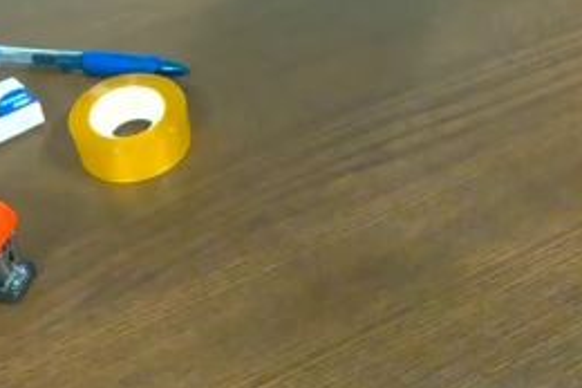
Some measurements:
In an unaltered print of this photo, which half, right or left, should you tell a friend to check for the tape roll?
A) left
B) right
A
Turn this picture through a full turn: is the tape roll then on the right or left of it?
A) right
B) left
B
